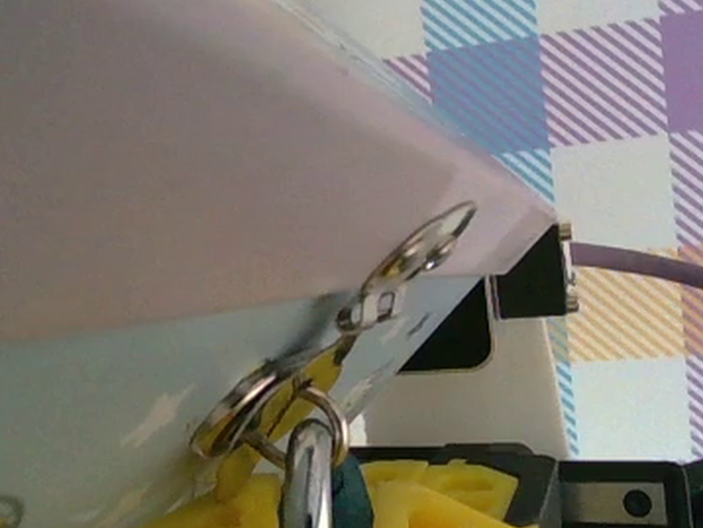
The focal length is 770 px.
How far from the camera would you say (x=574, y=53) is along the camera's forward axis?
596mm

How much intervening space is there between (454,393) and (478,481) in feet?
0.153

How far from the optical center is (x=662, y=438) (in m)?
0.637

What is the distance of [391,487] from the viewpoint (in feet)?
0.293

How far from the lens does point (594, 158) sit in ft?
1.993

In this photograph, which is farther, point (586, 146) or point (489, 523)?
point (586, 146)

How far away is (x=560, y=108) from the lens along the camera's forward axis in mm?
605

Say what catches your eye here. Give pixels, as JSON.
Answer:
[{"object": "metal hasp ring", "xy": [244, 413]}]

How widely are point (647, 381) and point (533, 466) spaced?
0.514 meters

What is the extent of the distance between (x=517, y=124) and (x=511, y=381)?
450 mm

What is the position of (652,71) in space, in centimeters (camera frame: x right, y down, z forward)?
(22.9, -14.6, 58.7)

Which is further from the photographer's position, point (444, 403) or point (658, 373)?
point (658, 373)

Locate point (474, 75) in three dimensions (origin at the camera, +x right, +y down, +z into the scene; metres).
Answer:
(0.098, -0.151, 0.614)

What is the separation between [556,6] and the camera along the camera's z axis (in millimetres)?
592

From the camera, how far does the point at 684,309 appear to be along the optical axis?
0.614 metres

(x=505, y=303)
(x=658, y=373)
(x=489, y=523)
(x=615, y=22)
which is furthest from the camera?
(x=658, y=373)

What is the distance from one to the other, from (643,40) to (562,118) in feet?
0.268

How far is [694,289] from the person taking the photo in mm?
610
